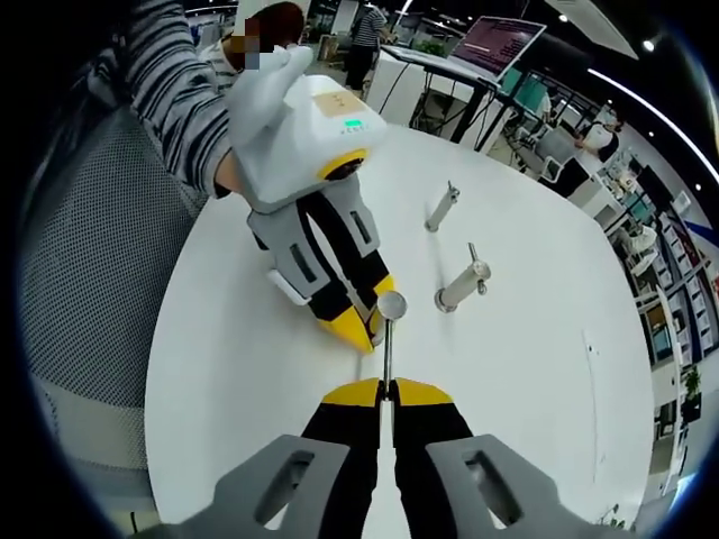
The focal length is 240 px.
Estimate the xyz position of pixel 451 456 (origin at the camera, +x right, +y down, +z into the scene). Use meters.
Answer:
(0.021, 0.049, 0.048)

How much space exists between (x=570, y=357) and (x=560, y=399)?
2.82 inches

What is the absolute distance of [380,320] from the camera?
15.8 centimetres

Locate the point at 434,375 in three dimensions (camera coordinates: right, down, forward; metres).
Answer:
(0.054, 0.089, 0.193)

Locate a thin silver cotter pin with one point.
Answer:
(387,348)

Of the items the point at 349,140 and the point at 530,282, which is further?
the point at 530,282

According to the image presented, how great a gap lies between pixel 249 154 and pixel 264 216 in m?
0.041

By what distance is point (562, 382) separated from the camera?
0.220m

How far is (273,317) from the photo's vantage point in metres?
0.185

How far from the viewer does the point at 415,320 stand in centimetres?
21.7

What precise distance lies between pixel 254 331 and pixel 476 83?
639 millimetres

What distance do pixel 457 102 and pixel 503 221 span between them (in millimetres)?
1865

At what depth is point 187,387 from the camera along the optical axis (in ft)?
0.431

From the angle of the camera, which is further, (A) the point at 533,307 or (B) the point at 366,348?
(A) the point at 533,307

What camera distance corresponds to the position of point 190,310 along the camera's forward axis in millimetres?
164

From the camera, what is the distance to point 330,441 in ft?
0.189

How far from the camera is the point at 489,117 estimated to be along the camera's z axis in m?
1.466

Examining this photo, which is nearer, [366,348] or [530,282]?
[366,348]
